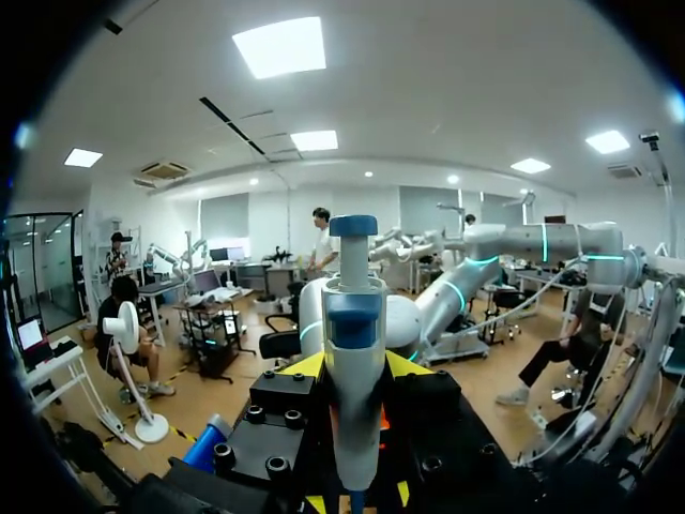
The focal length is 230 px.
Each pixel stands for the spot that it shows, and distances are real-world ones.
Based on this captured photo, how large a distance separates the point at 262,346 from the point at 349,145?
2867 mm

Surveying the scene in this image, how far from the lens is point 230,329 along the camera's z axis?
8.122 ft

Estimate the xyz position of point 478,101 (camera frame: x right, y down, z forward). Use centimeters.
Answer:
(123.2, -163.5, 151.7)

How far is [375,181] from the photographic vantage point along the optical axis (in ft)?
15.744

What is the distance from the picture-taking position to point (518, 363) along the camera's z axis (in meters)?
1.765

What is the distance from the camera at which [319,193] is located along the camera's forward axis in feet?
16.186

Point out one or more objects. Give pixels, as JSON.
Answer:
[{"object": "pipette", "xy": [355, 353]}]

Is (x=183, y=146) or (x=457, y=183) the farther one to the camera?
(x=457, y=183)

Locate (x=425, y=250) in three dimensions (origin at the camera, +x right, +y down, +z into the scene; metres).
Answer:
(0.561, -0.139, 1.702)

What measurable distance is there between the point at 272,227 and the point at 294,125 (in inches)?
119.84

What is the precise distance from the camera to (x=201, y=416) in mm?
1167

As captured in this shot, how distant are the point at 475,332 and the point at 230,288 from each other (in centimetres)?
259.7

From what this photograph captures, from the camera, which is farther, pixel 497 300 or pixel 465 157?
pixel 465 157

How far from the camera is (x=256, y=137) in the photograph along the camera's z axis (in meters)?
2.396

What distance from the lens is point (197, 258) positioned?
3454mm

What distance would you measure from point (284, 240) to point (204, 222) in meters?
2.265

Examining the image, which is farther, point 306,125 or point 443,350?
point 306,125

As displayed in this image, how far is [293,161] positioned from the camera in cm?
343.2
